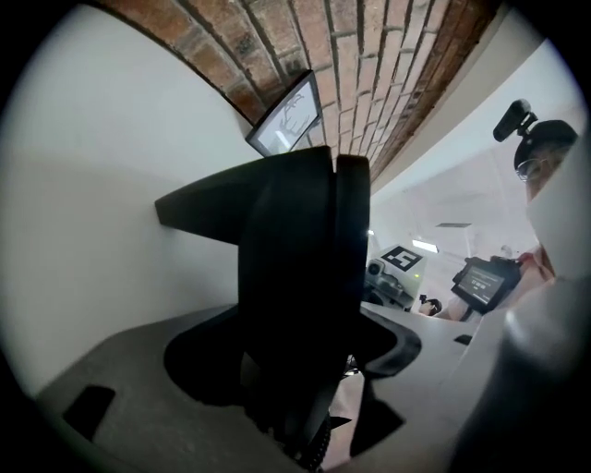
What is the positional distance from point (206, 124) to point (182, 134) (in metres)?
0.057

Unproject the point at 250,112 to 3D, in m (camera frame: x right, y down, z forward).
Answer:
(-0.104, -0.284, 0.252)

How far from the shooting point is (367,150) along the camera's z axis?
642 mm

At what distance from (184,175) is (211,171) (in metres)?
0.046

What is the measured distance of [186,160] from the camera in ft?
0.494

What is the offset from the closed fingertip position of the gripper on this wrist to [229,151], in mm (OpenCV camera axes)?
(-129, -206, 107)

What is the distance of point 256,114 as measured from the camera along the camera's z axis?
261 mm

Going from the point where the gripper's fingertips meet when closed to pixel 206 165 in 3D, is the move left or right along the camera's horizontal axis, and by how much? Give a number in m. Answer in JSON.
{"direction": "left", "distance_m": 0.145}

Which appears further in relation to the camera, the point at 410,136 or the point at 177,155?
the point at 410,136

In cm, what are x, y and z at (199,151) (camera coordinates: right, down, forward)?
(-14.6, -12.5, 16.7)

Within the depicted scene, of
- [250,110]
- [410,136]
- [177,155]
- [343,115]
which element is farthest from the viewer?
[410,136]

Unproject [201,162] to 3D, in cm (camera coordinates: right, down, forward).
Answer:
(-14.1, -10.9, 17.2)

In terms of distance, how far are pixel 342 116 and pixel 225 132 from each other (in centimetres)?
37.0

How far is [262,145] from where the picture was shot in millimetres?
266

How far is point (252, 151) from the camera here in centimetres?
27.1

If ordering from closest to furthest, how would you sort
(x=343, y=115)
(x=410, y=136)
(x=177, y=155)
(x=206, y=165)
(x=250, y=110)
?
(x=177, y=155)
(x=206, y=165)
(x=250, y=110)
(x=343, y=115)
(x=410, y=136)

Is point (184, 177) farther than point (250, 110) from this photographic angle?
No

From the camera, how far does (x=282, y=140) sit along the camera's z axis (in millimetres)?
298

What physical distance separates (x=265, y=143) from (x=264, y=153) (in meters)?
0.026

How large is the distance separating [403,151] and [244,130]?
98.5 cm

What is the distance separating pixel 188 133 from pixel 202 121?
1.62 inches

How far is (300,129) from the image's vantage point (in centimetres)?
31.2

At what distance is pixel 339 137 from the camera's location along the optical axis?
47.1cm

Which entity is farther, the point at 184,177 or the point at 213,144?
the point at 213,144

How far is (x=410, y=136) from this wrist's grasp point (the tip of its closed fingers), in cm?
98.9

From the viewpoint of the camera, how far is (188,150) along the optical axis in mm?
151
